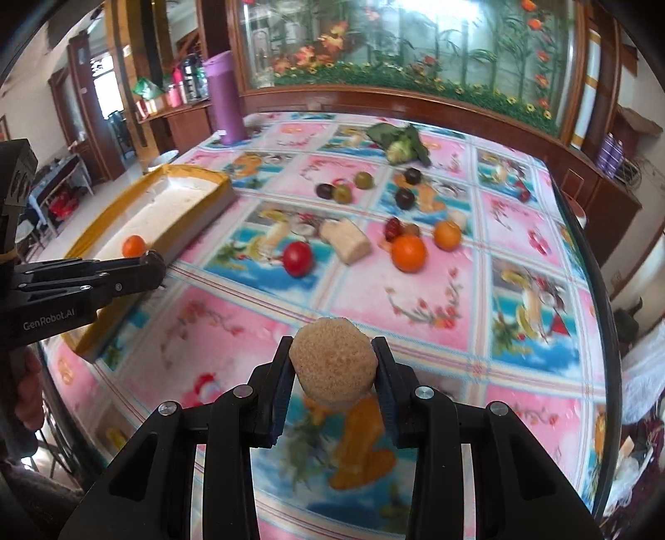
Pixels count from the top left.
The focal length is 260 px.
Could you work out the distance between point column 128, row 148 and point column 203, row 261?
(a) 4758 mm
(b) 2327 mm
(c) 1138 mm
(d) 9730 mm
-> (a) 4758 mm
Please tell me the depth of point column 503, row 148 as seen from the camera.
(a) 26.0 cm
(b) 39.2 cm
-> (b) 39.2 cm
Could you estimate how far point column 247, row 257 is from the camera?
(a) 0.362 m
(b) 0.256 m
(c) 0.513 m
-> (b) 0.256 m
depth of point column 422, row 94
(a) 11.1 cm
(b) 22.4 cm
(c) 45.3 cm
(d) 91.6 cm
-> (d) 91.6 cm
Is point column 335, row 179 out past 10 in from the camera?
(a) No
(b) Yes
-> (b) Yes
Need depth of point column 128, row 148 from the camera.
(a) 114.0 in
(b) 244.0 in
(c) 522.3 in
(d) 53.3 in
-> (a) 114.0 in
